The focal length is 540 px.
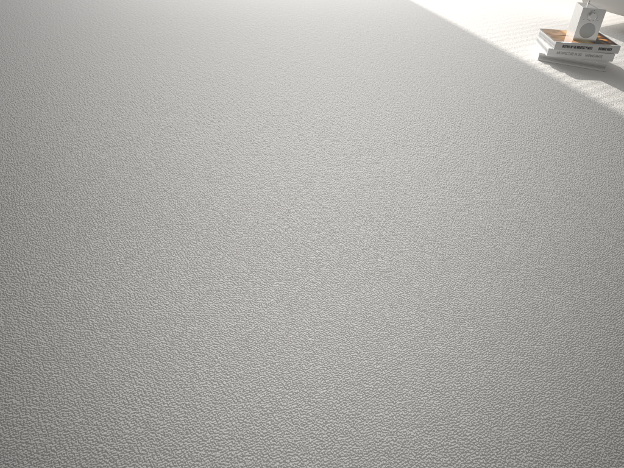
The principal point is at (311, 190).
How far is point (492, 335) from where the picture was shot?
938 millimetres

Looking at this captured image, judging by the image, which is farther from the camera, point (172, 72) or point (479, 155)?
point (172, 72)

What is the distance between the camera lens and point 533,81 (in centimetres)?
203

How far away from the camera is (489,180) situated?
139cm

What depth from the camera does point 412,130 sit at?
1.61 m

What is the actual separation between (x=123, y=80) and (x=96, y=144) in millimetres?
446

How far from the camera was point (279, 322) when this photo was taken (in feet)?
3.06

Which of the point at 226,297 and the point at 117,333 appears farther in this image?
the point at 226,297

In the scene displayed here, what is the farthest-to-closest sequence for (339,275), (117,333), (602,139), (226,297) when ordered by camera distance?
(602,139) → (339,275) → (226,297) → (117,333)

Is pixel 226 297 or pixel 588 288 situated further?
pixel 588 288

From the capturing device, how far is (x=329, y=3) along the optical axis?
2814mm

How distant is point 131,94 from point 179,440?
1212 mm

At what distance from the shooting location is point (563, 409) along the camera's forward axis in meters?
0.82

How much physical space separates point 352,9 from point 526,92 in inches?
45.4

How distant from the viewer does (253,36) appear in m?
2.27

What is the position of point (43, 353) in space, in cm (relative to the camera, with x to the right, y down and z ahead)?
(-42, 25, 85)

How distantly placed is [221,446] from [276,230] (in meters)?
0.49

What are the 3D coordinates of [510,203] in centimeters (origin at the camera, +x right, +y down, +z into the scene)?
(48, 3, 130)

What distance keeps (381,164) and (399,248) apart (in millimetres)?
352

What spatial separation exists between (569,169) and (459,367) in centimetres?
82

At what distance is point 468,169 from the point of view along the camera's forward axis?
4.68 feet

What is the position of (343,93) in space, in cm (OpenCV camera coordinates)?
(11, -33, 181)

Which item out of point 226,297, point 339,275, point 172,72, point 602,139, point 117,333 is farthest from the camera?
point 172,72
